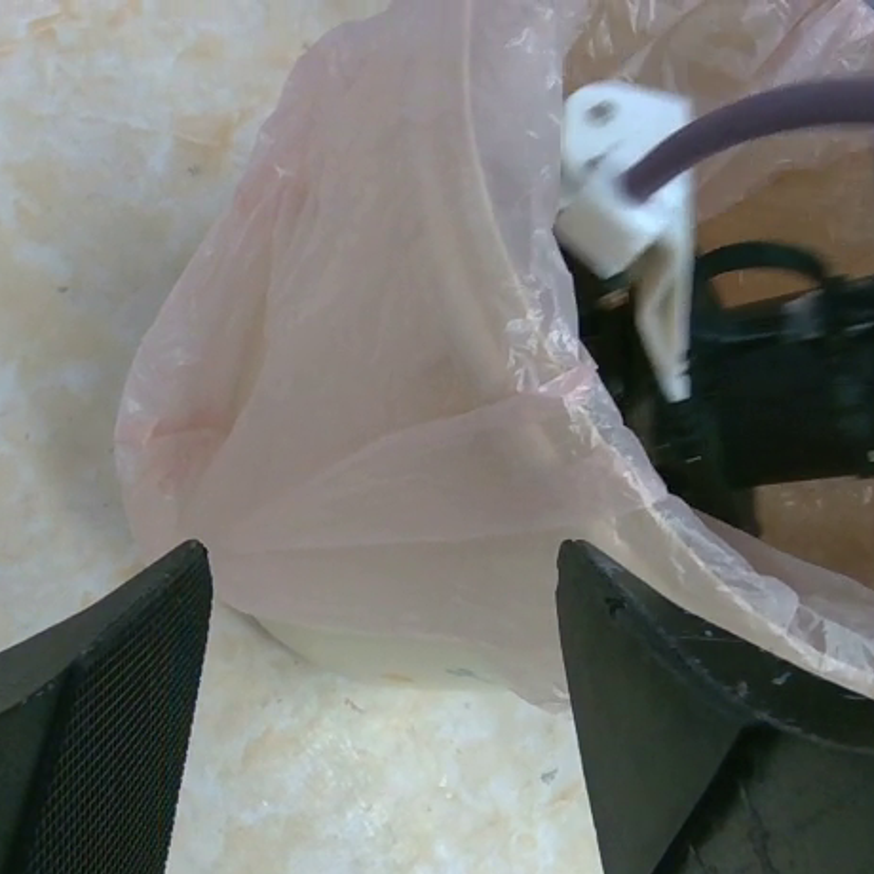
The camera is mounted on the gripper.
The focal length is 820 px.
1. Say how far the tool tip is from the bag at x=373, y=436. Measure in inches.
1.7 in
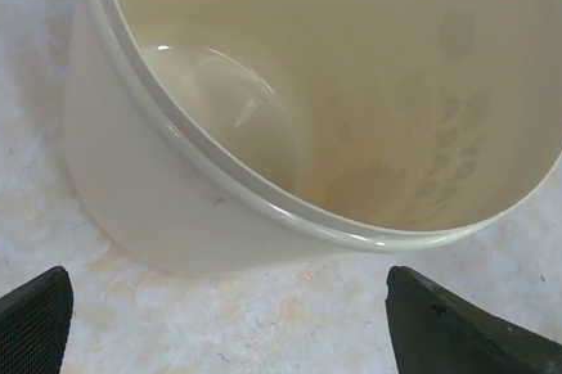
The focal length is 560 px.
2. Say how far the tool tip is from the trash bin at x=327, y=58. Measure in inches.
12.1 in
